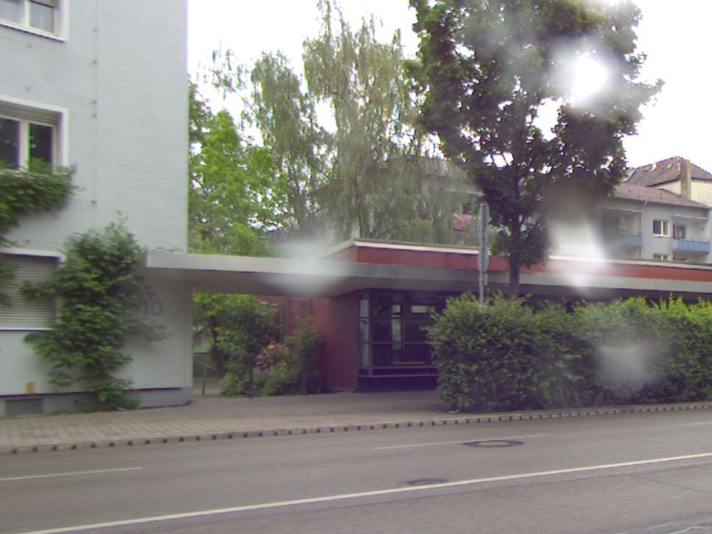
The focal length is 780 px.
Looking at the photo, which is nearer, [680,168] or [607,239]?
[607,239]

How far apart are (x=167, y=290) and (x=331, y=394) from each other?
4.23 m

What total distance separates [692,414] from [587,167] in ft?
19.0

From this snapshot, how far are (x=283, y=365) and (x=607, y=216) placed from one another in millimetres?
45647

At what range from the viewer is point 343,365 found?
20665 mm

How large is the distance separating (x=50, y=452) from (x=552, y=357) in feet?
31.4

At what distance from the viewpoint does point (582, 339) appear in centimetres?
1618

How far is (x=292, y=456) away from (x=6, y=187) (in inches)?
361

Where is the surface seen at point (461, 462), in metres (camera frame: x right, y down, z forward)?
(1.18, 2.08, 8.42)

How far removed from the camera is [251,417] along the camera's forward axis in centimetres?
1386

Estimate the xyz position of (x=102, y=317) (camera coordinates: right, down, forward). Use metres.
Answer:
(-4.94, 0.98, 16.17)

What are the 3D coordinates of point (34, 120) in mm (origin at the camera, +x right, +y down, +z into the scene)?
(-6233, -2747, 16527)

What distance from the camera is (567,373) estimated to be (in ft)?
53.1

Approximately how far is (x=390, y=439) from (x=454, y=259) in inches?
431

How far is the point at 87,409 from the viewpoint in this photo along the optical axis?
15603 mm

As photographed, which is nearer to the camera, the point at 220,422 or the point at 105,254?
the point at 220,422

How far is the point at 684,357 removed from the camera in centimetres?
1738

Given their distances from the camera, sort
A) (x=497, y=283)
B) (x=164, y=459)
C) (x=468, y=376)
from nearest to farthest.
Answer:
(x=164, y=459) < (x=468, y=376) < (x=497, y=283)

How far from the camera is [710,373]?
18082 millimetres

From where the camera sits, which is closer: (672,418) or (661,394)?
(672,418)

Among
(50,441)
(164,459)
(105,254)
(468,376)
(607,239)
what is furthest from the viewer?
(607,239)

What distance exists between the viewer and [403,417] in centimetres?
1404

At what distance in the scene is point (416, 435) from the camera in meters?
11.5
